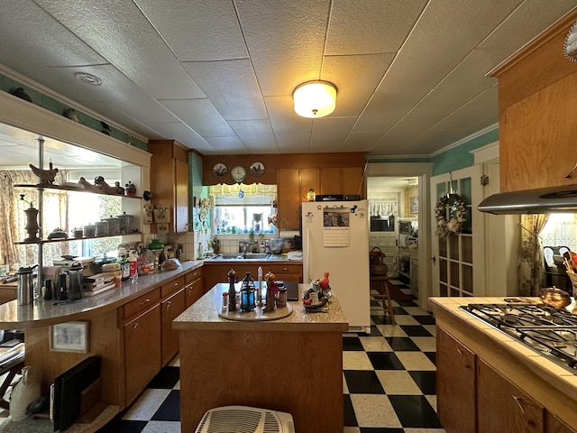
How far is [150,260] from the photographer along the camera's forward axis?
2.89 m

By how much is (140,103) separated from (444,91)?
241 cm

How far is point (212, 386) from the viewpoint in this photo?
1.48 meters

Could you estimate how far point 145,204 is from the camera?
304 cm

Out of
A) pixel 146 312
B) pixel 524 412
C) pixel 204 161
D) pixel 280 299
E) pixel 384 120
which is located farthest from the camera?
pixel 204 161

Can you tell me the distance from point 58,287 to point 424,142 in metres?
4.01

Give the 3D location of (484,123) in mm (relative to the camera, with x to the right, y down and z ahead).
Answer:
(2009, -956, 2682)

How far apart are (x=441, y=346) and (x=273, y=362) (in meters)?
1.10

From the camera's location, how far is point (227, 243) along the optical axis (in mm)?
4340

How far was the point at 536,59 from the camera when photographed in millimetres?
1382

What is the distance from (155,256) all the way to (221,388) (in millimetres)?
1904

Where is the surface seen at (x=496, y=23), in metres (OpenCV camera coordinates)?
(1.02, -0.95, 1.29)

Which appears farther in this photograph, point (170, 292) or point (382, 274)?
point (382, 274)

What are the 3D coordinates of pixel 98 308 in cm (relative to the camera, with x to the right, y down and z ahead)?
(-123, 59, 170)

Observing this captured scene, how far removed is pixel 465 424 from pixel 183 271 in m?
2.63

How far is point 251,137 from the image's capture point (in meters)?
3.15

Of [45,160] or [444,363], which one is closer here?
[444,363]

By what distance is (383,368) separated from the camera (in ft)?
8.10

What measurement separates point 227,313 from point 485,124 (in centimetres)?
307

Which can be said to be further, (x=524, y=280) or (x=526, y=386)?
(x=524, y=280)

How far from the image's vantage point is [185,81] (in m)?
1.81

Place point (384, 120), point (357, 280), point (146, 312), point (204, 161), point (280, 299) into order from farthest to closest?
1. point (204, 161)
2. point (357, 280)
3. point (384, 120)
4. point (146, 312)
5. point (280, 299)

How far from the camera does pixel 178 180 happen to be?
3324 millimetres
